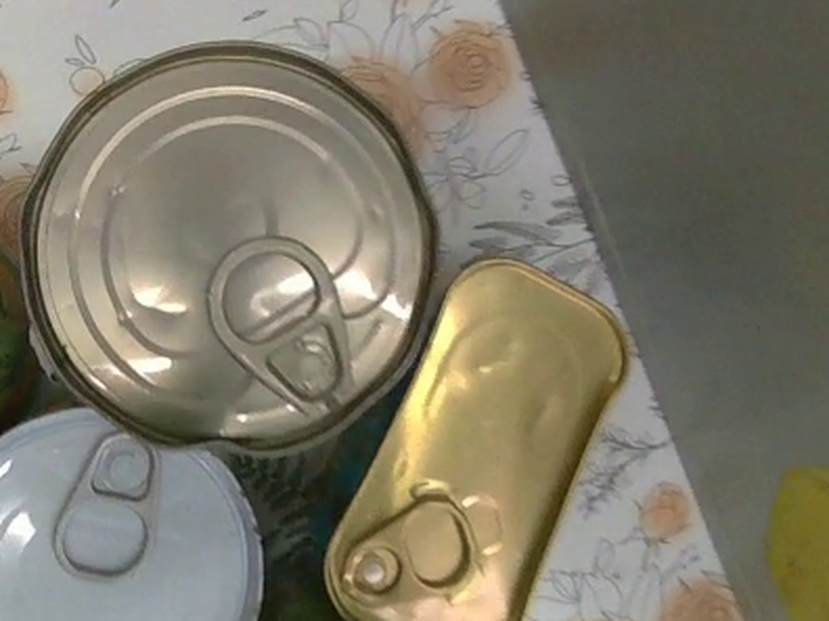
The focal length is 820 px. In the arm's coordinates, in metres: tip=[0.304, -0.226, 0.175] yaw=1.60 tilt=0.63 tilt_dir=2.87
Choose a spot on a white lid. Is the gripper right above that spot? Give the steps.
White lid: pixel (97, 563)
Where the gripper would land: (297, 456)
Error right in the picture ≈ -0.038 m
Error up in the picture ≈ -0.028 m
Picture right, in the arm's axes = (cos(yaw), sin(yaw)) = (cos(1.60), sin(1.60)) = (-0.029, 1.000)
Picture up, in the arm's axes = (-sin(yaw), cos(yaw)) = (-1.000, -0.029)
Move = error right · picture right + error up · picture up = -0.038 · (-0.029, 1.000) + (-0.028) · (-1.000, -0.029) = (0.029, -0.037) m
Goal = tip + move = (0.304, -0.226) + (0.029, -0.037) = (0.333, -0.263) m
Distance to move = √(0.029² + (-0.037)²) = 0.047 m
Lined up (within 0.02 m)? 0.047 ≥ 0.02, so no
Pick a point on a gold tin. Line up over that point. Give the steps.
Gold tin: pixel (480, 458)
Where the gripper would land: (297, 456)
Error right in the picture ≈ 0.055 m
Error up in the picture ≈ -0.011 m
Picture right, in the arm's axes = (cos(yaw), sin(yaw)) = (cos(1.60), sin(1.60)) = (-0.029, 1.000)
Picture up, in the arm's axes = (-sin(yaw), cos(yaw)) = (-1.000, -0.029)
Move = error right · picture right + error up · picture up = 0.055 · (-0.029, 1.000) + (-0.011) · (-1.000, -0.029) = (0.009, 0.055) m
Goal = tip + move = (0.304, -0.226) + (0.009, 0.055) = (0.313, -0.171) m
Distance to move = √(0.009² + 0.055²) = 0.056 m
Already lined up (within 0.02 m)? 0.056 ≥ 0.02, so no
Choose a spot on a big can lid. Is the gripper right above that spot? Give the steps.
Big can lid: pixel (229, 249)
Where the gripper would land: (297, 456)
Error right in the picture ≈ -0.012 m
Error up in the picture ≈ 0.036 m
Picture right, in the arm's axes = (cos(yaw), sin(yaw)) = (cos(1.60), sin(1.60)) = (-0.029, 1.000)
Picture up, in the arm's axes = (-sin(yaw), cos(yaw)) = (-1.000, -0.029)
Move = error right · picture right + error up · picture up = -0.012 · (-0.029, 1.000) + 0.036 · (-1.000, -0.029) = (-0.036, -0.013) m
Goal = tip + move = (0.304, -0.226) + (-0.036, -0.013) = (0.268, -0.239) m
Distance to move = √((-0.036)² + (-0.013)²) = 0.038 m
Lined up (within 0.02 m)? 0.038 ≥ 0.02, so no
